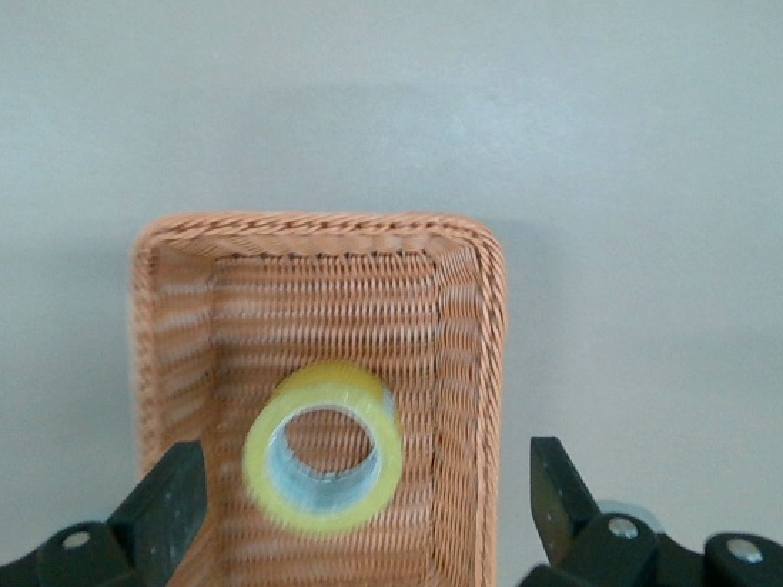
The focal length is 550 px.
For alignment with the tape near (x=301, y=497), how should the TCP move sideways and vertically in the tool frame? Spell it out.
Two inches left / six inches down

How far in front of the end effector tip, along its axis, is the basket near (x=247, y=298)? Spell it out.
Ten inches

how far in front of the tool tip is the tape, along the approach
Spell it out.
Nine inches

